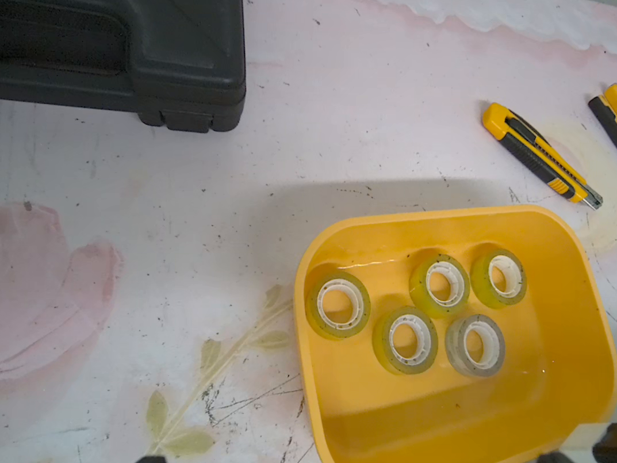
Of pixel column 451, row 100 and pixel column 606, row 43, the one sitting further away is pixel column 606, row 43.
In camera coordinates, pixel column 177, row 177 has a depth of 302 mm.
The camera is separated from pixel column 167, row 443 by 247 mm.
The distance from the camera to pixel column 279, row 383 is 272 mm.
